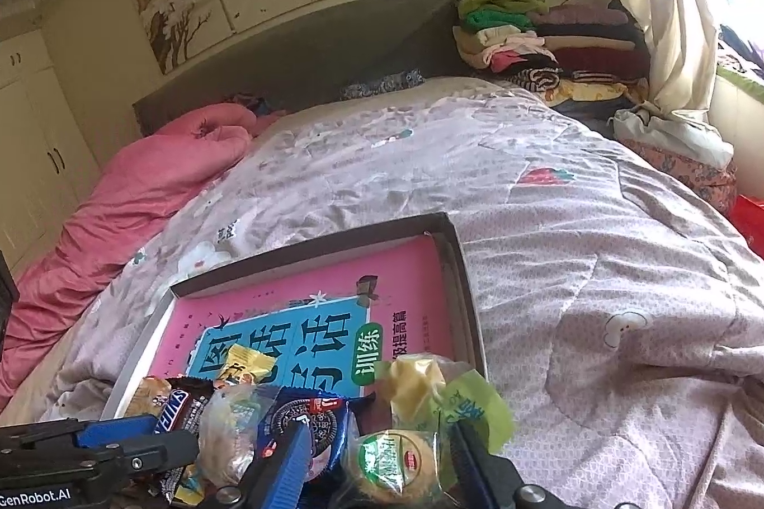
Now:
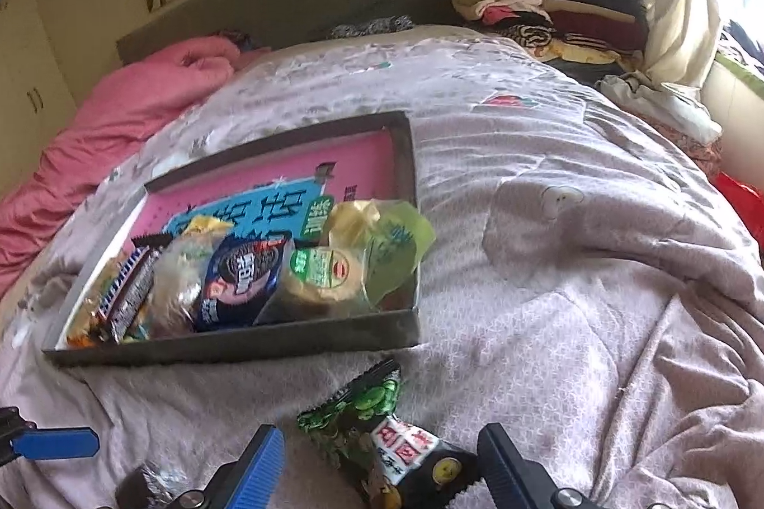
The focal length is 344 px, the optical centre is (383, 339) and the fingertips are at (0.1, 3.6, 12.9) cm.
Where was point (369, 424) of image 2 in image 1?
out of view
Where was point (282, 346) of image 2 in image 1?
out of view
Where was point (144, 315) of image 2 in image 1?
[194, 467]
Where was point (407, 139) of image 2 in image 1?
[452, 249]
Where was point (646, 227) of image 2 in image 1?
[702, 337]
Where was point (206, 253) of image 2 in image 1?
[253, 406]
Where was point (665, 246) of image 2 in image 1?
[720, 357]
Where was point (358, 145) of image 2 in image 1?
[398, 252]
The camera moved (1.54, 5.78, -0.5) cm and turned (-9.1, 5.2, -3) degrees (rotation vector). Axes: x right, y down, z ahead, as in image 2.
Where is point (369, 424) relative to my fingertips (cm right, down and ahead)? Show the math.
Match in image 1: out of view, so can't triangulate
Depth by eye ≈ 12.0 cm
Right of the camera = (x - centre x) · depth / focal length = (369 - 383) · 12.0 / 344 = -0.5 cm
Down from the camera = (y - centre y) · depth / focal length = (424 - 339) · 12.0 / 344 = 3.0 cm
Offset = (right, down, depth) - fingertips = (-0.5, 3.0, 12.0) - (0.1, 3.6, 12.9) = (-0.6, -0.6, -0.9) cm
Between the fingers? yes
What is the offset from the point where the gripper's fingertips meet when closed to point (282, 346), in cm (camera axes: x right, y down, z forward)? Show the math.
Match in image 1: out of view, so can't triangulate
Depth by eye ≈ 15.2 cm
Right of the camera = (x - centre x) · depth / focal length = (282 - 383) · 15.2 / 344 = -4.5 cm
Down from the camera = (y - centre y) · depth / focal length = (346 - 339) · 15.2 / 344 = 0.3 cm
Offset = (right, down, depth) - fingertips = (-4.5, 0.3, 15.2) - (0.1, 3.6, 12.9) = (-4.6, -3.3, 2.3) cm
Between the fingers? no
